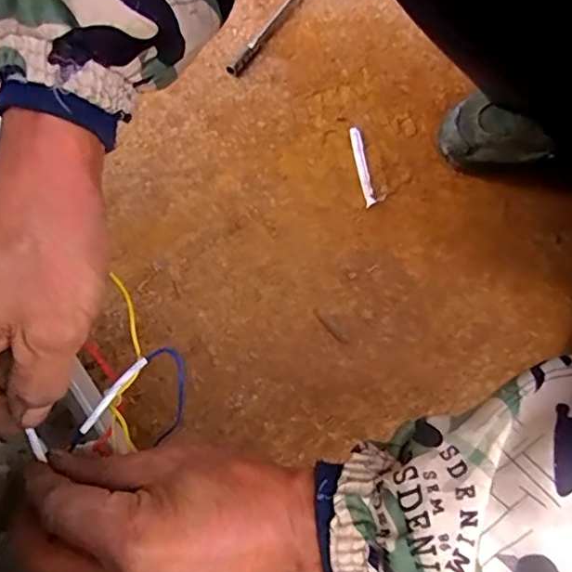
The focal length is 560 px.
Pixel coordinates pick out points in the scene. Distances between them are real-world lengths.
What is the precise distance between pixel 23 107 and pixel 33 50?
22 mm

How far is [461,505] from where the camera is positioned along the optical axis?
0.749ft

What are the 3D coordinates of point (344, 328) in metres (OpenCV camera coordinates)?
(0.055, 0.039, 0.514)

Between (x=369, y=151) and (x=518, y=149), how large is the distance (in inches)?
5.78

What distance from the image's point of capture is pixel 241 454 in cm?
47.1

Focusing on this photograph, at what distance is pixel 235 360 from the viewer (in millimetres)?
503

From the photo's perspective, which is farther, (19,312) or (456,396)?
(456,396)

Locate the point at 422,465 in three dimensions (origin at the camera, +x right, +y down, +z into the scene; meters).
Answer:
(0.060, 0.078, 0.240)

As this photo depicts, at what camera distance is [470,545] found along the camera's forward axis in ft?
0.734

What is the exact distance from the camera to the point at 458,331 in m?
0.513

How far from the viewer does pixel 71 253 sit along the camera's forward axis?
0.230 meters

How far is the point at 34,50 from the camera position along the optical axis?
0.215m

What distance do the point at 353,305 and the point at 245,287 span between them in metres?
0.104

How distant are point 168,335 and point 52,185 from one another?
0.305 m

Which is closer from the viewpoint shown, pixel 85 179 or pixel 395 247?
pixel 85 179

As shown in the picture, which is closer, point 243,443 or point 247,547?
point 247,547

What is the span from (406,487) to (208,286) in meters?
0.331

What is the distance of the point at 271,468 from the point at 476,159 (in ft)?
1.313

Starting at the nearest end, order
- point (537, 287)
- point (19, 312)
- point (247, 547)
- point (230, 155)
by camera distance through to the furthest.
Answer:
point (19, 312)
point (247, 547)
point (537, 287)
point (230, 155)

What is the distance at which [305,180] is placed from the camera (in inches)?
22.65

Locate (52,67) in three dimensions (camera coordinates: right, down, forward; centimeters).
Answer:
(-8.9, -8.4, 21.6)

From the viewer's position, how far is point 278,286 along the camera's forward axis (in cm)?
53.1

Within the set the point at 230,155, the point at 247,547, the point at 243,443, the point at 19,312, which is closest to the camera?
the point at 19,312
